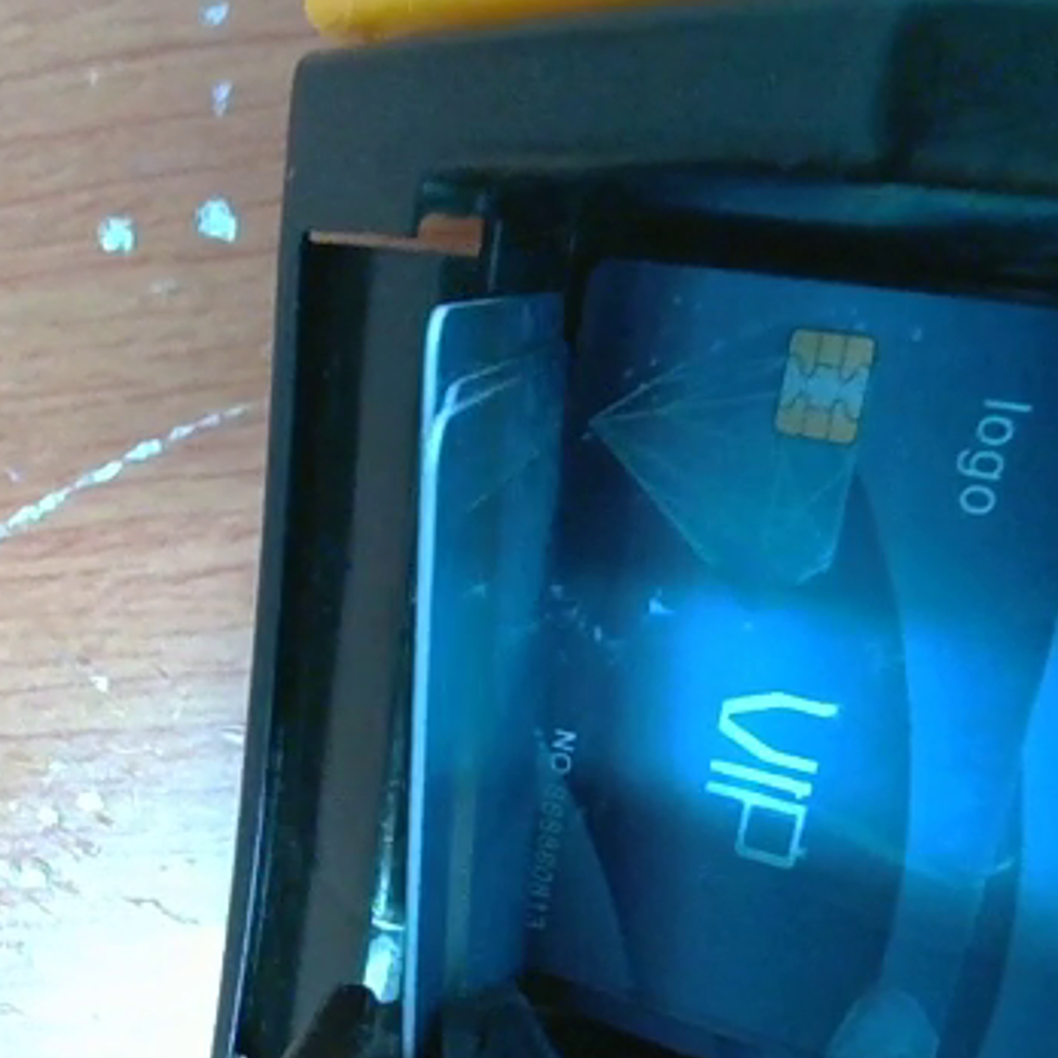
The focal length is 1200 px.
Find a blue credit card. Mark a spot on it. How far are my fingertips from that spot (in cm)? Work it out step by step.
Where the fingertips would meet: at (435, 1034), depth ≈ 9.6 cm
Blue credit card: at (833, 480), depth ≈ 10.3 cm
Ahead = object depth - fingertip depth = 10.3 - 9.6 = 0.7 cm
Right of the fingertips ≈ 3.5 cm
Down from the fingertips ≈ -4.5 cm
Distance = √(ahead² + right² + down²) = √(0.7² + 3.5² + (-4.5)²) = 5.7 cm
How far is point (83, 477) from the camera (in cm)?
15.0
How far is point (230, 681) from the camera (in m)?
0.155
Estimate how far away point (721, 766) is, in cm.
11.2
